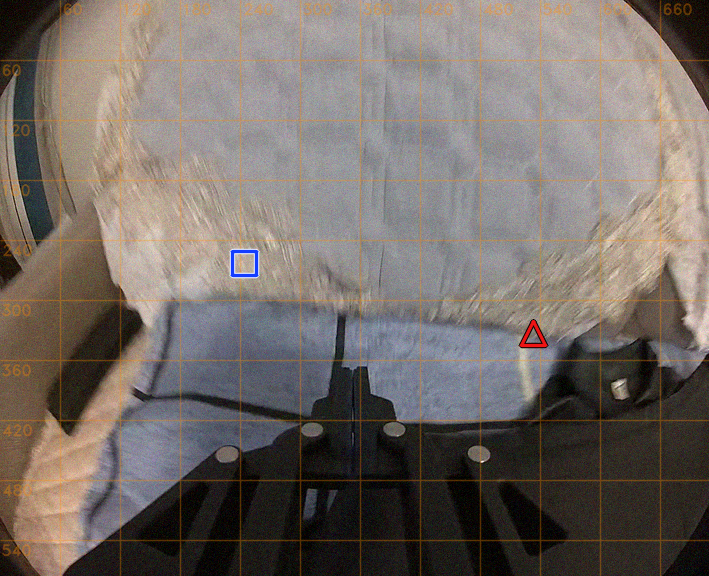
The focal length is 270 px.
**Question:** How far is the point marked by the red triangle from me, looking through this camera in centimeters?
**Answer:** 21 cm

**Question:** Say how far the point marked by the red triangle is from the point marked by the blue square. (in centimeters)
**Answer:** 26 cm

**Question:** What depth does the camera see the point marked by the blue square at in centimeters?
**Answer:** 21 cm

